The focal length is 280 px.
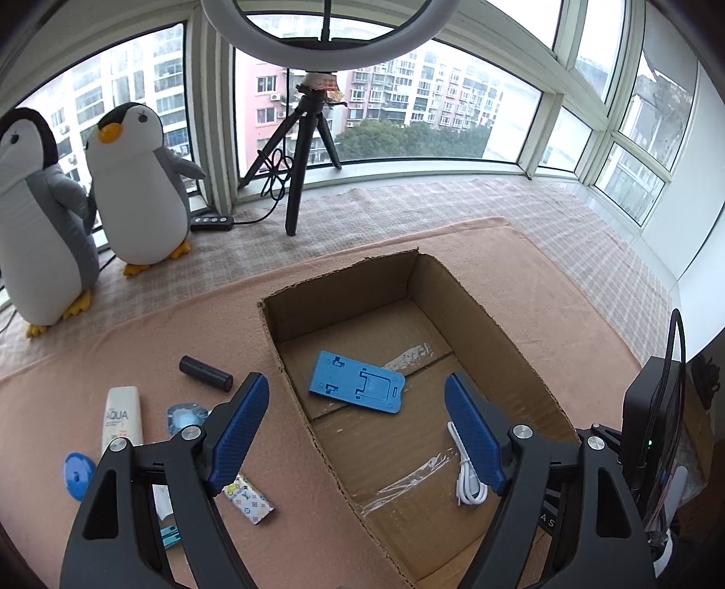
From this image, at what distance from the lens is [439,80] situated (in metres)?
0.417

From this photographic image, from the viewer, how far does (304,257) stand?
0.331 m

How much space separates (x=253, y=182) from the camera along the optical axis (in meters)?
0.405

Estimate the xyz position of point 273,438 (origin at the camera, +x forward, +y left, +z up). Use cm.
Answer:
(19.5, 6.5, -10.8)

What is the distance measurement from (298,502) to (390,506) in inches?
2.67

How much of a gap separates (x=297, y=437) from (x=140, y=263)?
28.7 centimetres

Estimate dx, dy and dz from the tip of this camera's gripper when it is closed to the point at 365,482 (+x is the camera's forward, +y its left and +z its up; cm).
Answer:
(4.6, -0.7, -10.0)

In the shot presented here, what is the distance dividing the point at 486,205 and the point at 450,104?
245mm

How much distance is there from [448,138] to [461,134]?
47 mm

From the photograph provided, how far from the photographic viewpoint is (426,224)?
41.7 centimetres

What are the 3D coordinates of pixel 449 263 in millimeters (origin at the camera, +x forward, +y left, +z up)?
(358, -124, 52)

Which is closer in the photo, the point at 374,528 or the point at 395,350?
the point at 374,528

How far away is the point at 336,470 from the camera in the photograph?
0.181m

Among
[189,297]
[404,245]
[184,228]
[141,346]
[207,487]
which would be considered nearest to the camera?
[207,487]

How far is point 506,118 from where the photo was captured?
22.32 inches

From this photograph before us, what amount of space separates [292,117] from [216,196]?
15.9 cm

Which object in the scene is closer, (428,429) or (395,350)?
(428,429)

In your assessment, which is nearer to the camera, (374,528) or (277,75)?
(374,528)

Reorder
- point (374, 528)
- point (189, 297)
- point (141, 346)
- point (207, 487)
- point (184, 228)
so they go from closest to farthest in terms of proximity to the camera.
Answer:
1. point (207, 487)
2. point (374, 528)
3. point (141, 346)
4. point (189, 297)
5. point (184, 228)

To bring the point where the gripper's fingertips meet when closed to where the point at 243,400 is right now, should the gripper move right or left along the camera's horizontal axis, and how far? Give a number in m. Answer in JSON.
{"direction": "left", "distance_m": 0.040}

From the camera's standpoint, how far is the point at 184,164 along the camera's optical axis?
254 millimetres

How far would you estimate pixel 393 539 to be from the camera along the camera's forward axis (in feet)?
0.481

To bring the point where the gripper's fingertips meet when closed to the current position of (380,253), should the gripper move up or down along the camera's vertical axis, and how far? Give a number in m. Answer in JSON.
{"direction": "up", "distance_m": 0.096}

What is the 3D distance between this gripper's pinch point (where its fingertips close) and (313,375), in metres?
0.095

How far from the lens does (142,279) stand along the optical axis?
10.94 inches

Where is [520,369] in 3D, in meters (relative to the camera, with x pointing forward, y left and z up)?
(0.198, -0.135, -0.056)

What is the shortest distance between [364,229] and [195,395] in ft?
0.975
